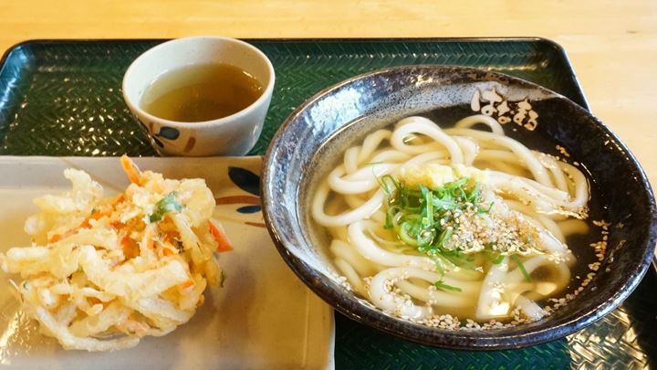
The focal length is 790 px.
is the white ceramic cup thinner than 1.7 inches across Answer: nope
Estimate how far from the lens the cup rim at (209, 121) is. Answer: 17.8 inches
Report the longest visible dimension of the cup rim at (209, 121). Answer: 3.5 inches
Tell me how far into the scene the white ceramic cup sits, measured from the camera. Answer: 17.8 inches
